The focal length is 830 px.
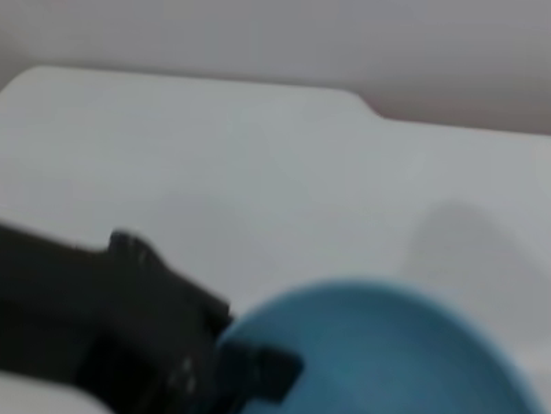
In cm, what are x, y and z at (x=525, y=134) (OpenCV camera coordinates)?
(15.3, -4.5, 51.3)

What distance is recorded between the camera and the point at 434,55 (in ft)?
1.723

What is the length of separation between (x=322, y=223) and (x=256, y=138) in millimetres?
108

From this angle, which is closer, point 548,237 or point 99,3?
point 548,237

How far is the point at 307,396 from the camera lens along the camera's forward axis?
15.74 inches

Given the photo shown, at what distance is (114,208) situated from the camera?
1.967 ft

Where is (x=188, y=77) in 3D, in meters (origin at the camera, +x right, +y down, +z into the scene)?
(-0.072, -0.107, 0.686)

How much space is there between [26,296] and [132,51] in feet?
1.424

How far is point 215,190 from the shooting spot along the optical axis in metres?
0.579

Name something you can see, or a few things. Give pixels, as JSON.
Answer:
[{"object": "bowl", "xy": [389, 373]}]

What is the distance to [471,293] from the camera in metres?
0.450

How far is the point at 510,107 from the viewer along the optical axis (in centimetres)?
53.3

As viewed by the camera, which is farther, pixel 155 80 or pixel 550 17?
pixel 155 80

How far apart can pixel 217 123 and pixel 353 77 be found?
113mm

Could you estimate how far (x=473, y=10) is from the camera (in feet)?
1.562

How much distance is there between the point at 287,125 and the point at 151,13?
142mm

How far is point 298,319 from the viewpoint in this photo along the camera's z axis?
0.389m

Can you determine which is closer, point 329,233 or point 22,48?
point 329,233
